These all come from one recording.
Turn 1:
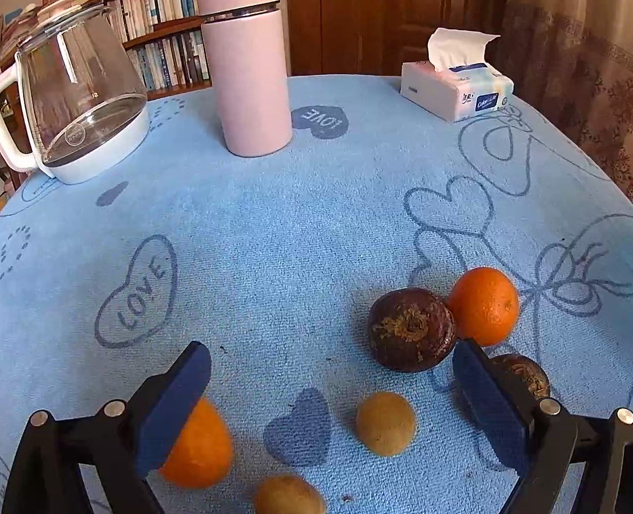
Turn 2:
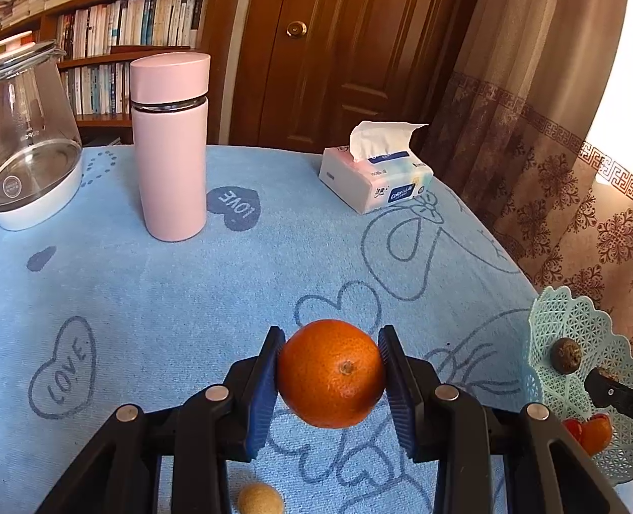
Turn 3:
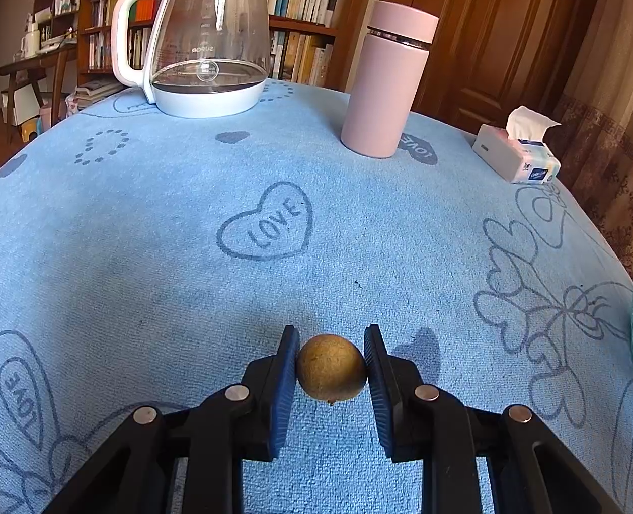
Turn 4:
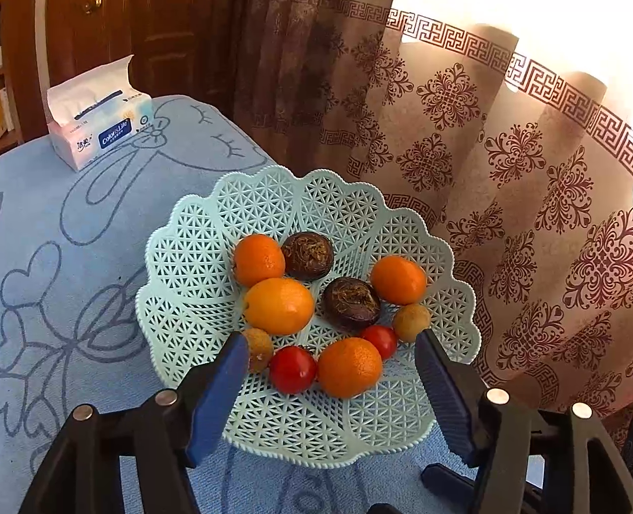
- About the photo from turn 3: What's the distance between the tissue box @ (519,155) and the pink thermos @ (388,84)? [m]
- Around 0.213 m.
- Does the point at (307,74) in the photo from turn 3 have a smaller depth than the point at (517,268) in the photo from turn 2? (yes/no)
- No.
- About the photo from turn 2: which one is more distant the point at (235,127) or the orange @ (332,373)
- The point at (235,127).
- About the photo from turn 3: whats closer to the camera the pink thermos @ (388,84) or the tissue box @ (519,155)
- The pink thermos.
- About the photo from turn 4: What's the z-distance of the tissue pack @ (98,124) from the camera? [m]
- Around 0.265 m.
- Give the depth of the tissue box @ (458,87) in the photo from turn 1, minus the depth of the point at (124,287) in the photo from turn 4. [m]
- 0.060 m.
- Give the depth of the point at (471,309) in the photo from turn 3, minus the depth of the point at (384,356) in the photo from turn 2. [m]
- 0.080 m.
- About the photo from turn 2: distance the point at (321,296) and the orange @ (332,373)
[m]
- Around 0.162 m.
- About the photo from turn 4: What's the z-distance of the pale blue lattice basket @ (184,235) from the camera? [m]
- Around 0.194 m.
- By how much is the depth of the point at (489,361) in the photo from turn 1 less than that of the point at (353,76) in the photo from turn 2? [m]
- 0.943 m.
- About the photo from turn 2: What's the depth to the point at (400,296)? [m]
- Around 0.270 m.
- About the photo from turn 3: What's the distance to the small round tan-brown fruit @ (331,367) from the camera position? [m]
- Around 0.102 m.
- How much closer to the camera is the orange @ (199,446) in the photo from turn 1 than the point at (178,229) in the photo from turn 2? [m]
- 0.166 m.
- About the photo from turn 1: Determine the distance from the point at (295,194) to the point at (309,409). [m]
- Around 0.146 m.
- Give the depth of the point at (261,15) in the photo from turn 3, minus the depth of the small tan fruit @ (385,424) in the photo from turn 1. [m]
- 0.171 m.
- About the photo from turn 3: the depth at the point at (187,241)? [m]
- Around 0.177 m.
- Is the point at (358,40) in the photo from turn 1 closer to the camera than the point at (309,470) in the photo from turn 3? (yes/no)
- No.
